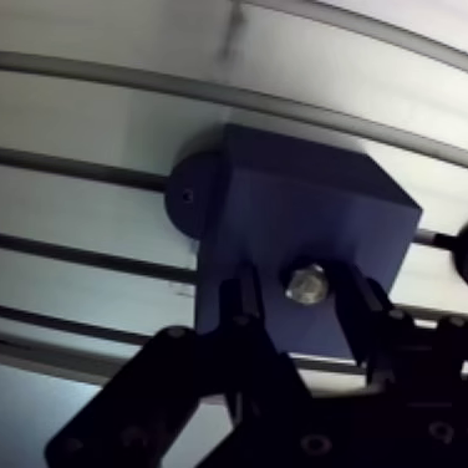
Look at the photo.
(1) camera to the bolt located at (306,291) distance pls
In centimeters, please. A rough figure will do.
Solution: 17
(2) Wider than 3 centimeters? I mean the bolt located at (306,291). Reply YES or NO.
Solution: NO.
